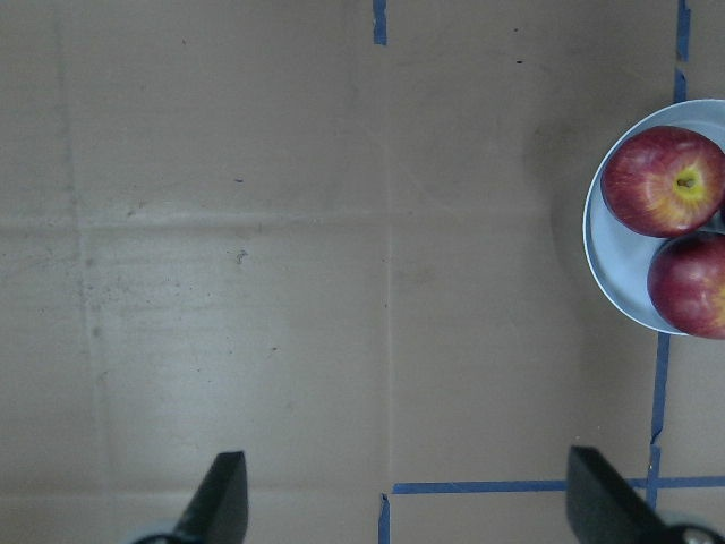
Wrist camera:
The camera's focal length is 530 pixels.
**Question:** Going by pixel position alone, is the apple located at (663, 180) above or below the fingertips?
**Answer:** above

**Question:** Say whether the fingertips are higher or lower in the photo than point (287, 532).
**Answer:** higher

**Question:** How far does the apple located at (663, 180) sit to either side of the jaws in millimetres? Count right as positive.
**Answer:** 187

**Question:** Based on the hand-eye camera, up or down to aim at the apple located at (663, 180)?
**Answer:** up

